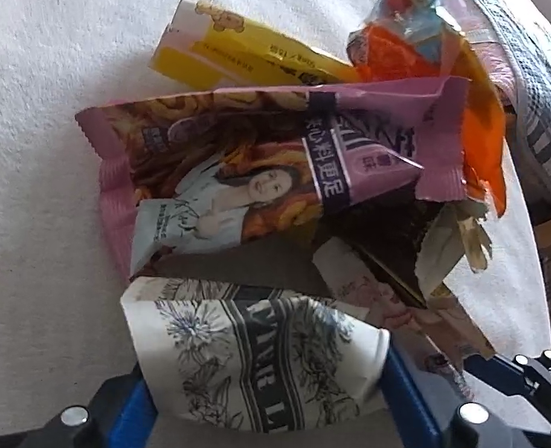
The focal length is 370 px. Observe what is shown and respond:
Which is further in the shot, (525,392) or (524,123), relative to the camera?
(524,123)

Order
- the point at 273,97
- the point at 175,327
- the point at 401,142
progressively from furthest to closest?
the point at 401,142, the point at 273,97, the point at 175,327

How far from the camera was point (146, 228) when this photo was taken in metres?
0.127

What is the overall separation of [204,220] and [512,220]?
307mm

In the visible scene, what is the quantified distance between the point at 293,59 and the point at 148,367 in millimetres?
141

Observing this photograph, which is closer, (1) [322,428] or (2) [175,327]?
(2) [175,327]

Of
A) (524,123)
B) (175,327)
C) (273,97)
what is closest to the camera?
(175,327)

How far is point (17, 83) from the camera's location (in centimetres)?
14.6

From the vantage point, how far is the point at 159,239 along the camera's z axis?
4.90 inches

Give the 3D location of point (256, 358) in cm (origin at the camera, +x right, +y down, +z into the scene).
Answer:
(-0.6, 3.9, 10.5)

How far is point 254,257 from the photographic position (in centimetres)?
17.1

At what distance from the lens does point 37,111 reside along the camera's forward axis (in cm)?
14.7

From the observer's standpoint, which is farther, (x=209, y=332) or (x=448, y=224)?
(x=448, y=224)

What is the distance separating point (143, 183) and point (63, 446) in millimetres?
103

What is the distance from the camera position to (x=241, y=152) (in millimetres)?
129

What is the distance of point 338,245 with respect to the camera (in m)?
0.163

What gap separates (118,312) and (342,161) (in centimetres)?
10.3

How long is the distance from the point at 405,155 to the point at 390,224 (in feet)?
0.098

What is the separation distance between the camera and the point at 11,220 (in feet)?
0.415

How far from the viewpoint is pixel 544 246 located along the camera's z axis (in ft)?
1.610

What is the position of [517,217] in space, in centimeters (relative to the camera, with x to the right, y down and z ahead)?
(23.8, -1.0, 31.1)

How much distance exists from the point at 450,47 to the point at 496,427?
14.3cm

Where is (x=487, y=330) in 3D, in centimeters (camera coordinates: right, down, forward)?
(15.4, 7.5, 22.9)
